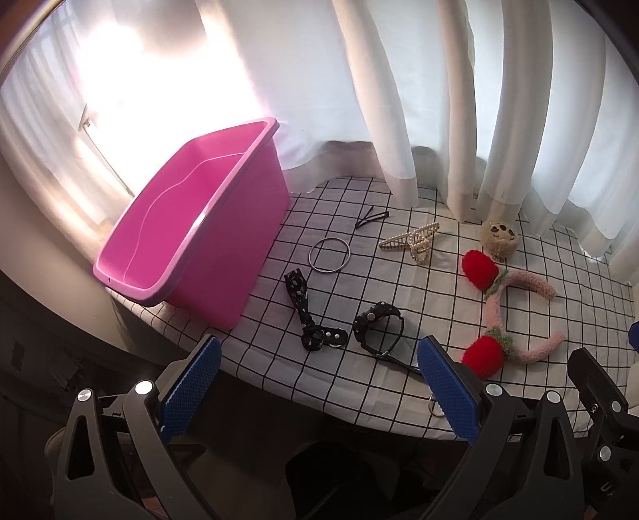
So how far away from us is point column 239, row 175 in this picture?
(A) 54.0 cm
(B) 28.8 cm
(B) 28.8 cm

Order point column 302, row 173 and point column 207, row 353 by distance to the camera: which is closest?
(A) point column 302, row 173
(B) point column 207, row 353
(B) point column 207, row 353

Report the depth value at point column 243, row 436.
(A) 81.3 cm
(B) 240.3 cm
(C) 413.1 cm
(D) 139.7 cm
(A) 81.3 cm

